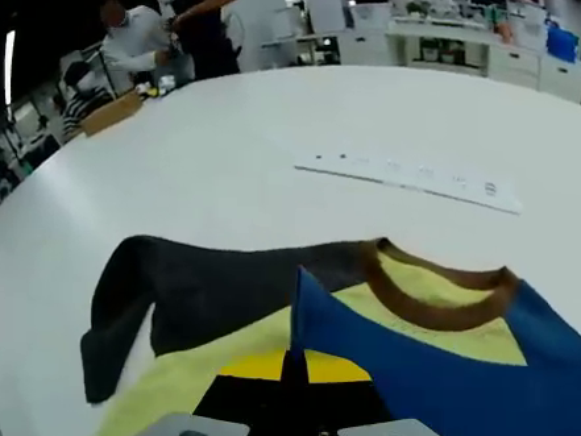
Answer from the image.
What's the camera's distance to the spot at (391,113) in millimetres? 457
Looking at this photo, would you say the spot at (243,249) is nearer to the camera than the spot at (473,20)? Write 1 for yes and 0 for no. 1
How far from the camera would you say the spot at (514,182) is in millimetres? 266
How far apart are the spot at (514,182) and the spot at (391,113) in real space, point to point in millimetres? 257
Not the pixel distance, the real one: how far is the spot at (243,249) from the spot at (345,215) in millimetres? 111
